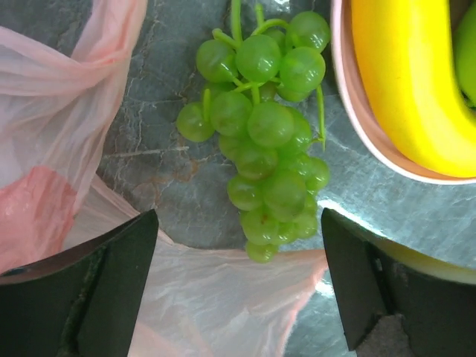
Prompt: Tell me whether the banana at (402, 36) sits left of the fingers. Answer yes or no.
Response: No

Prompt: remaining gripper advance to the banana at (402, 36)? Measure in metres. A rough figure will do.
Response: 0.03m

